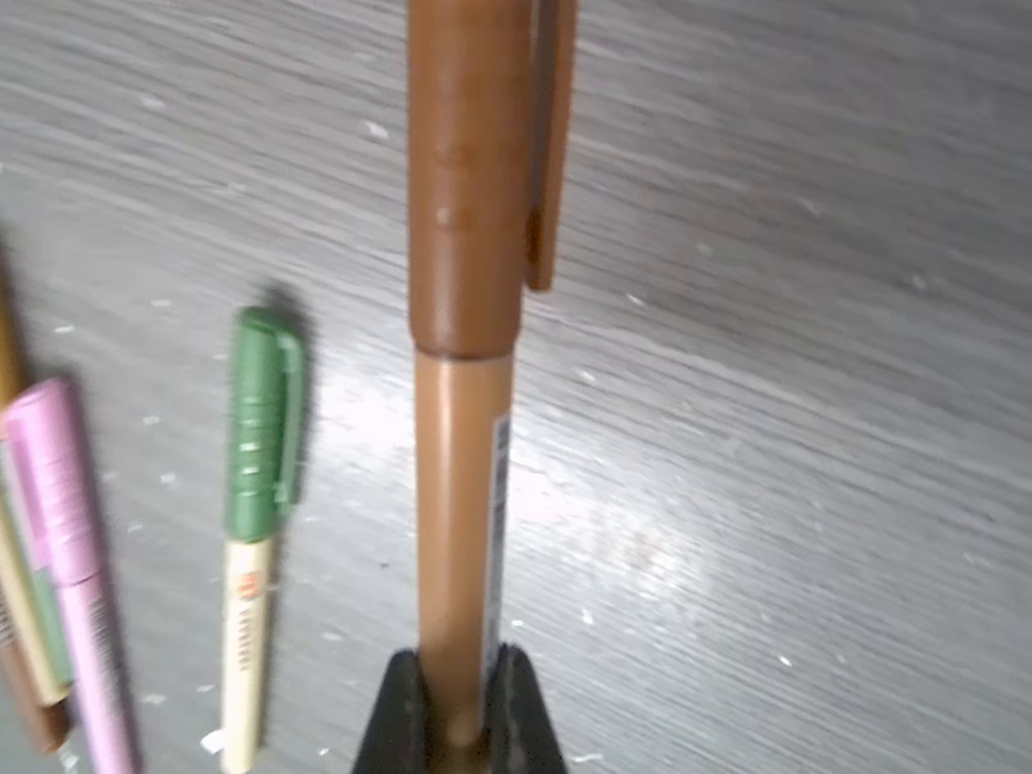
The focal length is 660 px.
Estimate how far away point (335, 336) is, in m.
0.17
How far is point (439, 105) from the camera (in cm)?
6.3
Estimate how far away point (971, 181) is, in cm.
12.3
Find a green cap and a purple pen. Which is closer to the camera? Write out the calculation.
Green cap: pixel (266, 359), depth ~ 16.3 cm
Purple pen: pixel (43, 416), depth ~ 18.8 cm
Comparison: 16.3 < 18.8
Answer: green cap
